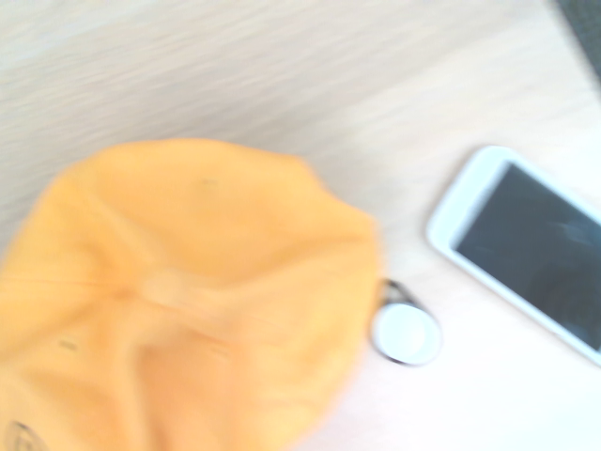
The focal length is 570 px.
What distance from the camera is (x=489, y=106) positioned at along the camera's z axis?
318 mm

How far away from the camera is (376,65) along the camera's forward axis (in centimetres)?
31.9

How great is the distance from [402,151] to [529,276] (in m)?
0.094

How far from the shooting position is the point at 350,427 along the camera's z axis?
1.013 ft

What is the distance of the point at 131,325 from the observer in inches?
10.19

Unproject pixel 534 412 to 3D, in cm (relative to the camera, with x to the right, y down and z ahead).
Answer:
(12.5, 10.3, 30.9)

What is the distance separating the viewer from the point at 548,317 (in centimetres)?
30.1

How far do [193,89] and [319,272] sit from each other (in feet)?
0.425

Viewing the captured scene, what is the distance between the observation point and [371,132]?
0.317 meters

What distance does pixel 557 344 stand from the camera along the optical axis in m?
0.308

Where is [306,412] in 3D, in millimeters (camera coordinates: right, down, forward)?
(2, 95, 283)

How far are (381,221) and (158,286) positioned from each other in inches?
4.98

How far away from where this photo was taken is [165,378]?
0.875 feet

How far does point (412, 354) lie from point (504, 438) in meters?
0.067

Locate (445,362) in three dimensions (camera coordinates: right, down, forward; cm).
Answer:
(7.8, 7.7, 31.0)

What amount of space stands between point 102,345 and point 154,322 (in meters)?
0.025

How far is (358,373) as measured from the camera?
31.0 centimetres

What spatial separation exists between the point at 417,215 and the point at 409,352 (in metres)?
0.074
